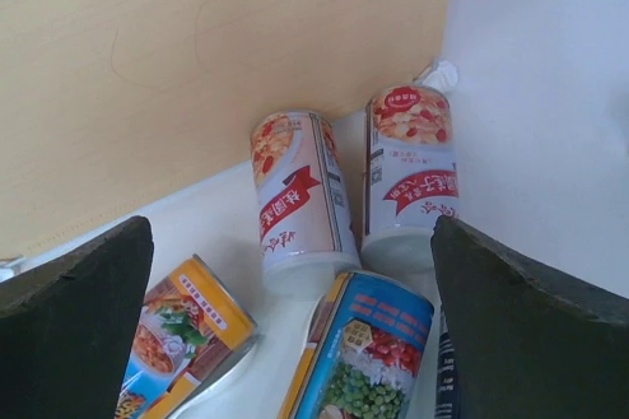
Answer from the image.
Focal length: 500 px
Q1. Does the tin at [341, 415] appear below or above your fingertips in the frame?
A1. The tin at [341, 415] appears below the fingertips in the frame.

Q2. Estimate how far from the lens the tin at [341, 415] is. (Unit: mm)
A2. 252 mm or so.

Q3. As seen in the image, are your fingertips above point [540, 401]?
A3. Yes.

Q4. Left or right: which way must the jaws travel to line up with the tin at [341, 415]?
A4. Right, judging by the image.

